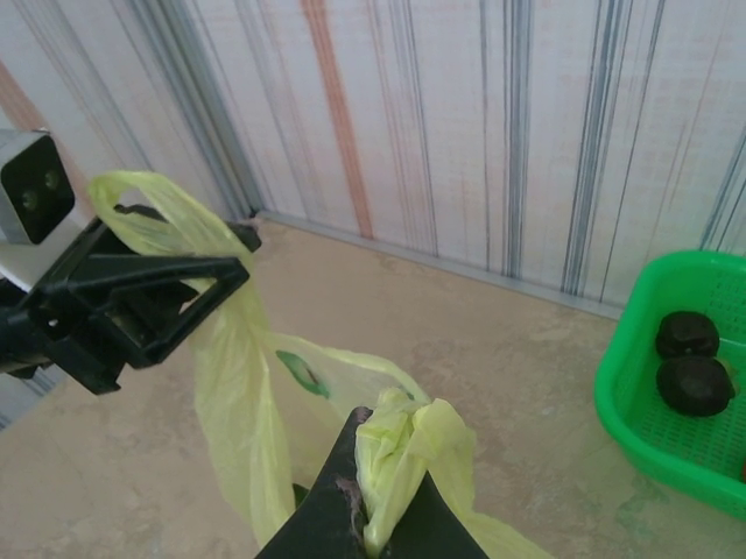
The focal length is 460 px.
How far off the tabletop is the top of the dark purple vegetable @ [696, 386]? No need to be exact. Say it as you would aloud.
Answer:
six centimetres
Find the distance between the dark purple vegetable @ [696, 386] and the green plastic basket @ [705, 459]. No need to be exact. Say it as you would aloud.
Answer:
seven centimetres
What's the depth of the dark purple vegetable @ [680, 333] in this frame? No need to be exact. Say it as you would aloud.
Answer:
forty-eight centimetres
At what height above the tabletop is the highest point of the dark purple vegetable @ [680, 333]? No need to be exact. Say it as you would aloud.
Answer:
six centimetres
